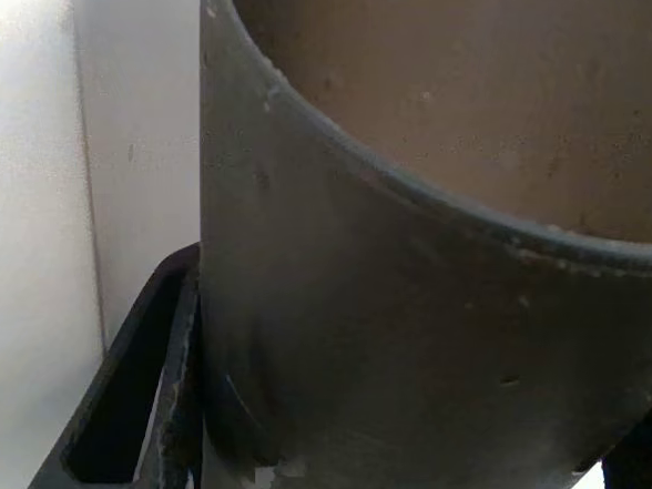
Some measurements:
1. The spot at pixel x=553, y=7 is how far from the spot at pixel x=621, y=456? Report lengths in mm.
about 85 mm
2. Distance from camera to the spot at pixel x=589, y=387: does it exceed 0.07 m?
yes
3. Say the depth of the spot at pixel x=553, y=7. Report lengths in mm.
about 141 mm
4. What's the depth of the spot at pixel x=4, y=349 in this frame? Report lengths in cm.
about 8.5 cm
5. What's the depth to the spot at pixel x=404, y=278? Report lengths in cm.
about 7.7 cm
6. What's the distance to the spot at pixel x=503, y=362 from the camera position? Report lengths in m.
about 0.081 m
